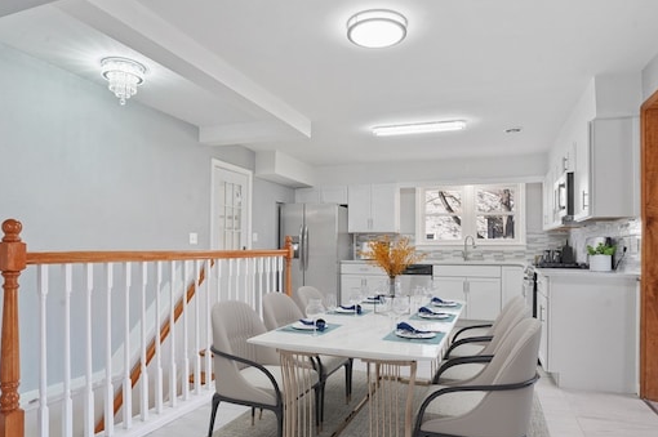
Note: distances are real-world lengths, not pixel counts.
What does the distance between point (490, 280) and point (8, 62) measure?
18.8ft

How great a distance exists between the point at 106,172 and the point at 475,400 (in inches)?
140

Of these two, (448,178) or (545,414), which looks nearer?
(545,414)

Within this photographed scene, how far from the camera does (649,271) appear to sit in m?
3.16

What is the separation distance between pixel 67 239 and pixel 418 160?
4881mm

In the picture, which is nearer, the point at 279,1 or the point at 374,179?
the point at 279,1

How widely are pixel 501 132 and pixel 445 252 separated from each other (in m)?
2.36

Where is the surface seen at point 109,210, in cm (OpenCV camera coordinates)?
(-199, -6, 390)

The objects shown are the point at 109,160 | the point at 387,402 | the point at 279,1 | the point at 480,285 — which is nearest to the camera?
the point at 387,402

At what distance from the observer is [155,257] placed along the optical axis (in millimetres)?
2760

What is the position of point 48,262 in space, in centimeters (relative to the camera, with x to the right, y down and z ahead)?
(-137, 22, 210)

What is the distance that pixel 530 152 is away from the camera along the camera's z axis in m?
6.07

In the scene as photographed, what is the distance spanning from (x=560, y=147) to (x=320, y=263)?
3.66 meters

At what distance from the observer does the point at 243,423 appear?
107 inches

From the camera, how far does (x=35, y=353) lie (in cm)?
324

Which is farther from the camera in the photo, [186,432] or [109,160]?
[109,160]

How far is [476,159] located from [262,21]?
181 inches

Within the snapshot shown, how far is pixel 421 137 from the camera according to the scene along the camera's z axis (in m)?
5.33

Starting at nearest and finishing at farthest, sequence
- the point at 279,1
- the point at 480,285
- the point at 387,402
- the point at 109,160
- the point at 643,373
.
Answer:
the point at 387,402, the point at 279,1, the point at 643,373, the point at 109,160, the point at 480,285

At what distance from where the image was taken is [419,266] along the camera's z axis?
20.9 ft

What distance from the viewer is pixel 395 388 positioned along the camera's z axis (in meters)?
1.73

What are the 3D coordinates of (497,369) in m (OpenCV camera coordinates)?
(0.81, 0.72, 1.98)

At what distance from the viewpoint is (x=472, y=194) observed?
6.72 metres
